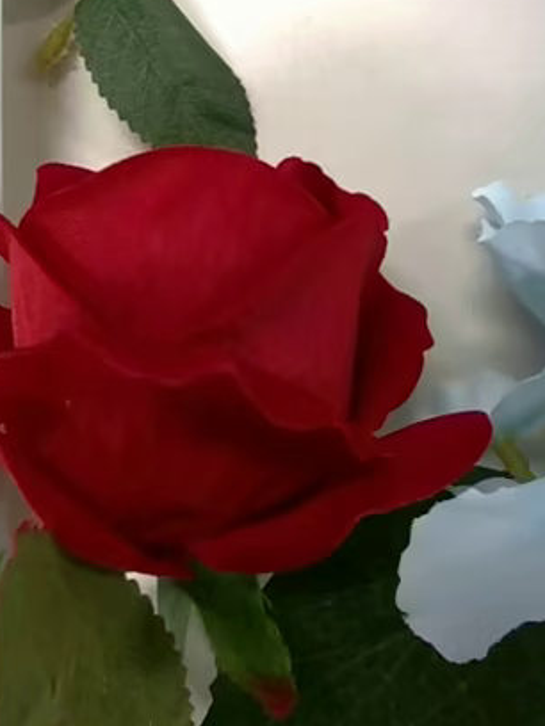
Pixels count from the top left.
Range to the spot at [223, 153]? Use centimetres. 8.7 centimetres
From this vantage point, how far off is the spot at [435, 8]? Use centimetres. 15.4 centimetres
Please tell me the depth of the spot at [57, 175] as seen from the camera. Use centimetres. 11.7 centimetres
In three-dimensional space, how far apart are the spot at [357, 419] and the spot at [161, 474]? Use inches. 1.3 inches
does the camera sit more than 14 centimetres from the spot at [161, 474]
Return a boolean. false
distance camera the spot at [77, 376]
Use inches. 3.4 inches
